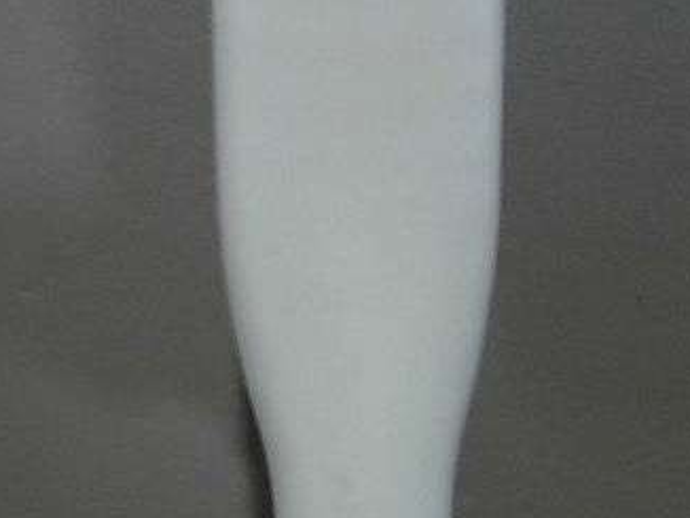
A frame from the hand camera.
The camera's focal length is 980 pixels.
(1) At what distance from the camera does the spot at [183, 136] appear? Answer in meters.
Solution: 0.223 meters
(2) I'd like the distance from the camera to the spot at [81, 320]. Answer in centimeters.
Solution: 22.9 centimeters
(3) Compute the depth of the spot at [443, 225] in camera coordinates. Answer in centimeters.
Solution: 14.0 centimeters
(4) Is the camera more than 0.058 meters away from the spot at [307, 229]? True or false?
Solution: true
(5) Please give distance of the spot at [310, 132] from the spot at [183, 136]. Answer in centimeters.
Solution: 9.3 centimeters
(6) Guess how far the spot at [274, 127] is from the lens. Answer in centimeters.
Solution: 13.7 centimeters
